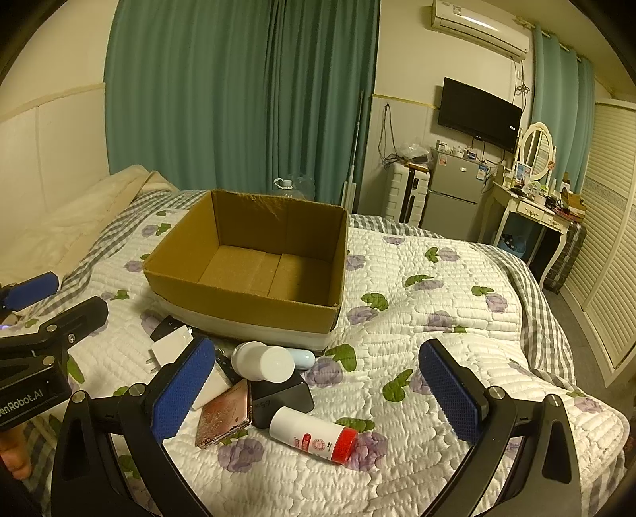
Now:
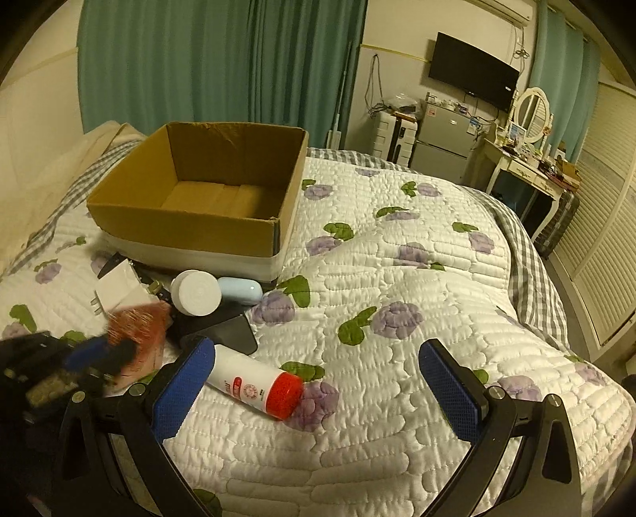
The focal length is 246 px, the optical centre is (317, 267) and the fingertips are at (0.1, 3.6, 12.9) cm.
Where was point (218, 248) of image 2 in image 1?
[279, 325]
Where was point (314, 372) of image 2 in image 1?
[365, 425]
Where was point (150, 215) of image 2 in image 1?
[214, 293]
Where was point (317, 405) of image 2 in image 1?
[370, 450]
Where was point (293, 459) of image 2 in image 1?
[354, 493]
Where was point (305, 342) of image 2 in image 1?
[354, 401]
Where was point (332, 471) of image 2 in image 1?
[388, 498]
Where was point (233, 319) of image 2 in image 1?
[297, 386]
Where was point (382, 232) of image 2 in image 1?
[414, 302]
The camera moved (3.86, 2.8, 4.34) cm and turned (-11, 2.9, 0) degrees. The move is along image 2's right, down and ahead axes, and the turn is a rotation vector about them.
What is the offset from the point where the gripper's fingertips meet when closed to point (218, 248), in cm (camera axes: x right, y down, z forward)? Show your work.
In image 1: (279, 325)
Lens distortion: too large to triangulate
Depth by eye ≈ 20.2 cm
Right of the camera ≈ -8.7 cm
Down from the camera ≈ -1.7 cm
From the fingertips = (right, down, depth) - fingertips = (-8.7, -1.7, 20.2) - (0.1, 3.6, 12.9) = (-8.8, -5.3, 7.3) cm
Between the fingers? no
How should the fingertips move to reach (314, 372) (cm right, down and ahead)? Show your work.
In image 1: (365, 425)
Lens distortion: too large to triangulate
Depth by eye ≈ 18.6 cm
Right of the camera ≈ -0.2 cm
Down from the camera ≈ 8.5 cm
From the fingertips = (right, down, depth) - fingertips = (-0.2, 8.5, 18.6) - (0.1, 3.6, 12.9) = (-0.3, 4.9, 5.7) cm
Between the fingers? no
